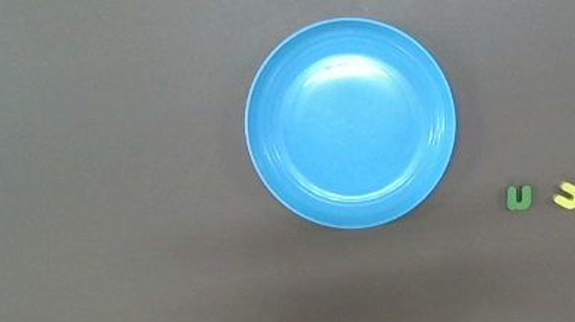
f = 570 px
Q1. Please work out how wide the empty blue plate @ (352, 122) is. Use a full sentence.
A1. To fit around the empty blue plate @ (352, 122), the fingers should spread 19.9 cm.

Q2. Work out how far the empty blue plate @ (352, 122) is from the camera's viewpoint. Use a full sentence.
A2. The camera is separated from the empty blue plate @ (352, 122) by 55.1 cm.

